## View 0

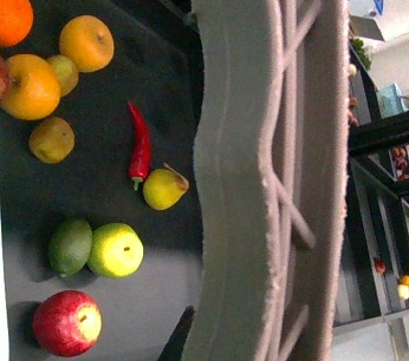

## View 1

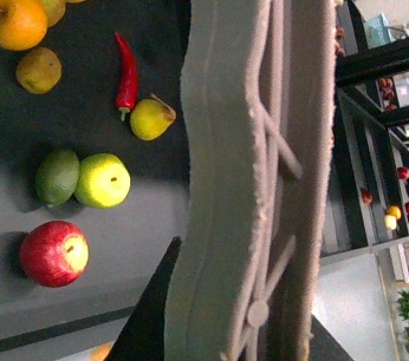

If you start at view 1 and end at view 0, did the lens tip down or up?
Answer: Up
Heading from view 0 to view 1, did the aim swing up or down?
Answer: Down
